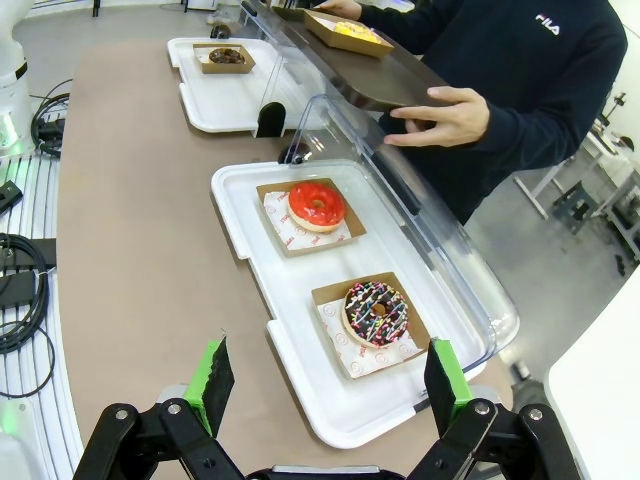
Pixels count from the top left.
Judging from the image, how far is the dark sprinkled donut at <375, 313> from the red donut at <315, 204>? They're about 201 millimetres apart.
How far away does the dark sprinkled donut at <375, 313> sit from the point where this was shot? 472 millimetres, roughly.
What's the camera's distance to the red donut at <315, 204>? About 571 millimetres from the camera.
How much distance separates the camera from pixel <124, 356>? The depth is 372 millimetres.
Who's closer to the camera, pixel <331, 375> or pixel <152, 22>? That's pixel <331, 375>.
